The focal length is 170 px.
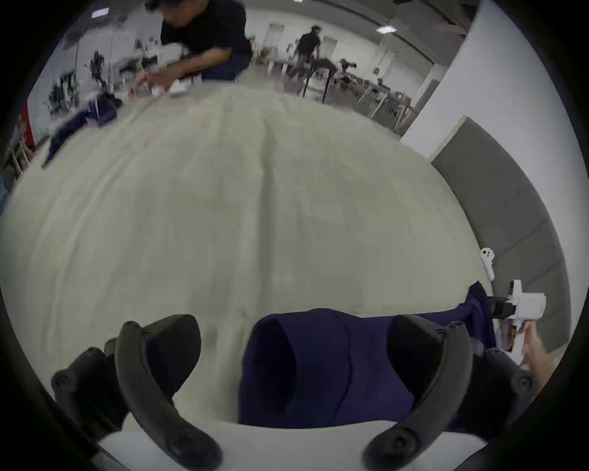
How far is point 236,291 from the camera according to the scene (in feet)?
0.46

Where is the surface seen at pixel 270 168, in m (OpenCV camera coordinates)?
(-0.034, -0.094, 0.230)

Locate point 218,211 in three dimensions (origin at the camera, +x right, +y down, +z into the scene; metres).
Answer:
(-0.080, -0.026, 0.171)

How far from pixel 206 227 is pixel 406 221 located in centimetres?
31.8

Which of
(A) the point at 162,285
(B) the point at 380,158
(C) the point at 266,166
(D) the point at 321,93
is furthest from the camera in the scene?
(D) the point at 321,93

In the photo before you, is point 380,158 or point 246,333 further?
point 380,158

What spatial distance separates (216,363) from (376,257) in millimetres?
211

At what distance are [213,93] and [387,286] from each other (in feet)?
2.02

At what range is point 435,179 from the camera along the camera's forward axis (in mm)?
546

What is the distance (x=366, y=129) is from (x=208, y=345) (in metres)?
0.69

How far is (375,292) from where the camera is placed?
0.18 m

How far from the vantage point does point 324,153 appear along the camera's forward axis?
30.0 centimetres

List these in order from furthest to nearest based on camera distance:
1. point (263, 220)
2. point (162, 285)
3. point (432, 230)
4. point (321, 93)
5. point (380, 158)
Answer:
point (321, 93) > point (380, 158) > point (432, 230) > point (263, 220) > point (162, 285)

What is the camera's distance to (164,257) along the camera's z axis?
0.13 meters

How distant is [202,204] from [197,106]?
312 millimetres

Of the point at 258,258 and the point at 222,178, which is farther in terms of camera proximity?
the point at 222,178

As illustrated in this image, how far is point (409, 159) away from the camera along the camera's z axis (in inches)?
20.35

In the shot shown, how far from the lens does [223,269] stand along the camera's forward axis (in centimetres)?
14.4

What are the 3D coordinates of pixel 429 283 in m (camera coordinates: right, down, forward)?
(0.219, 0.078, 0.224)

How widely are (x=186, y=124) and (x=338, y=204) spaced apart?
0.30 m

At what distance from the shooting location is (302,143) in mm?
295

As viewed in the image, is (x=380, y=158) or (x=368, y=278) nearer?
(x=368, y=278)

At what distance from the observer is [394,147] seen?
1.734ft
